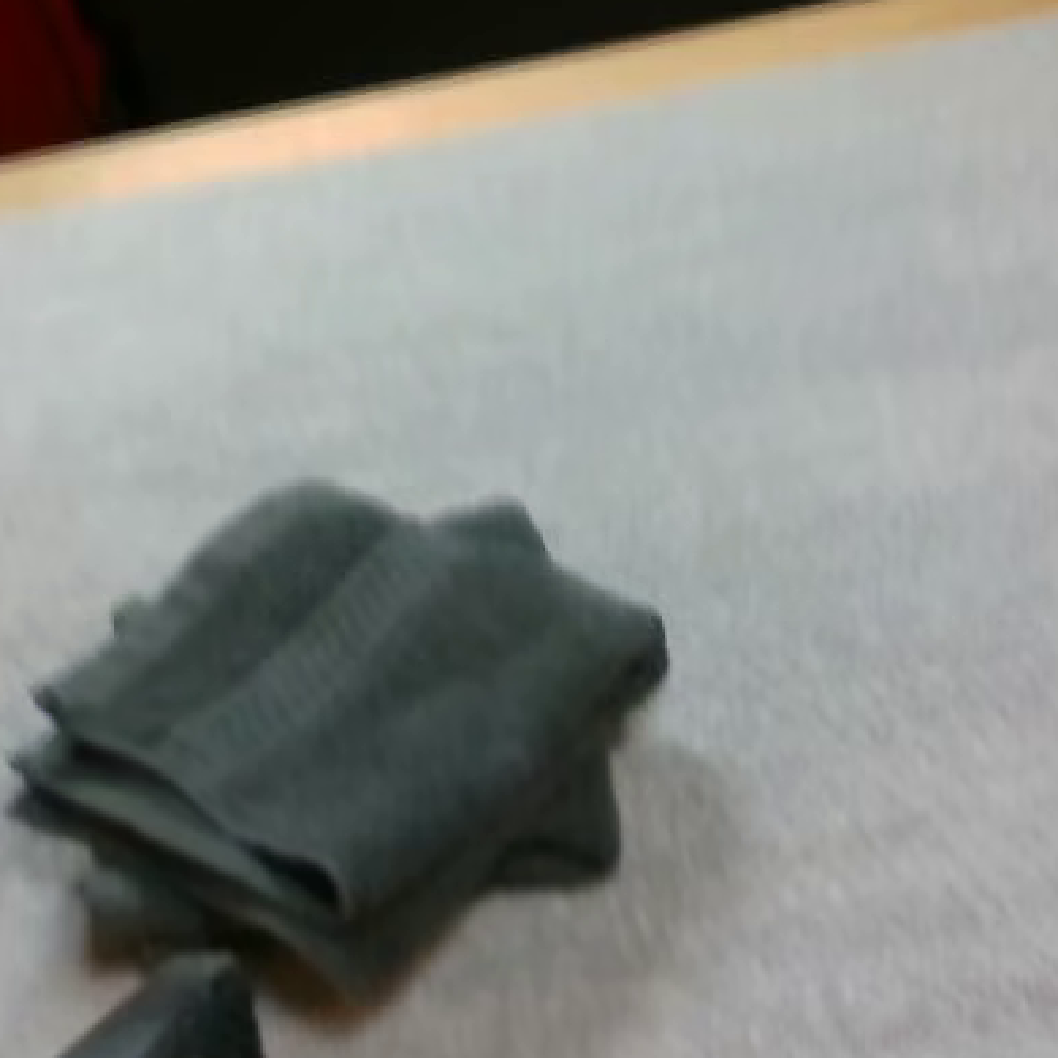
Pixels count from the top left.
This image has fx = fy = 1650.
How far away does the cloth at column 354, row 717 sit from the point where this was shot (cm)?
about 47.2 cm

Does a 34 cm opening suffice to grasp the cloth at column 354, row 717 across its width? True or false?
true

